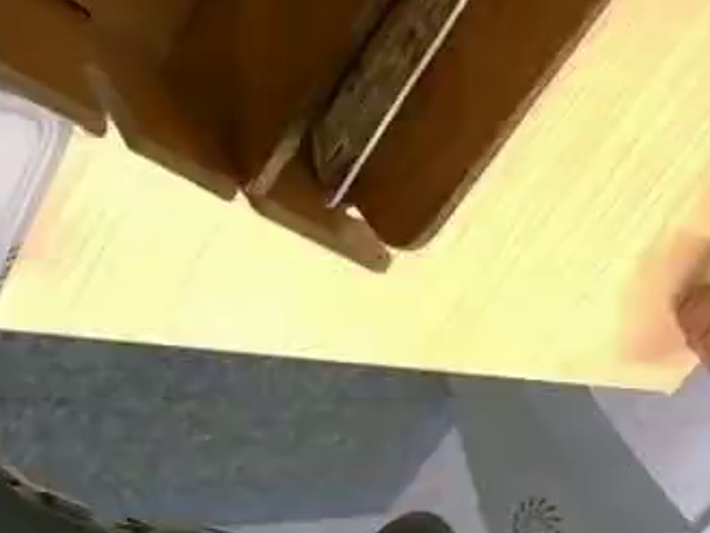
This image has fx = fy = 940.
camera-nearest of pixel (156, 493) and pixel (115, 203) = pixel (115, 203)
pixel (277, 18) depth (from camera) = 0.19 m
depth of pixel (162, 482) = 1.72 m
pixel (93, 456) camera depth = 1.60 m
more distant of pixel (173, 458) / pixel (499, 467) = pixel (173, 458)
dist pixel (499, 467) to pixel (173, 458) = 0.61 m
